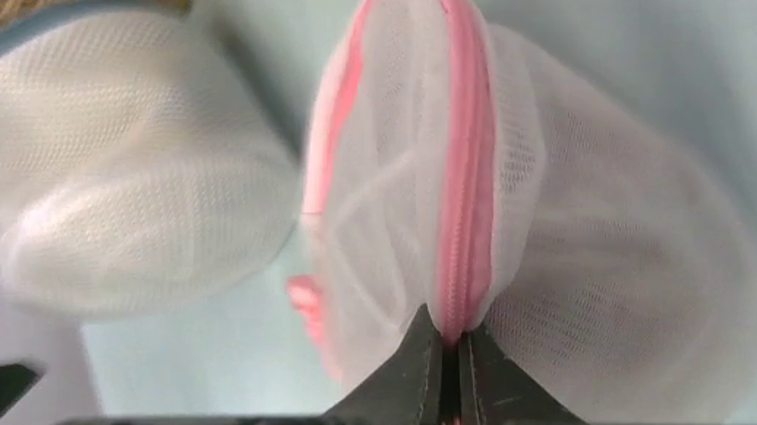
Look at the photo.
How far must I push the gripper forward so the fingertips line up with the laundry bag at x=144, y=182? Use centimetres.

11.2

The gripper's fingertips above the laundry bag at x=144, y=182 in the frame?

no

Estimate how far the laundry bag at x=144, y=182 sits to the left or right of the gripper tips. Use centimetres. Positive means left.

14.6

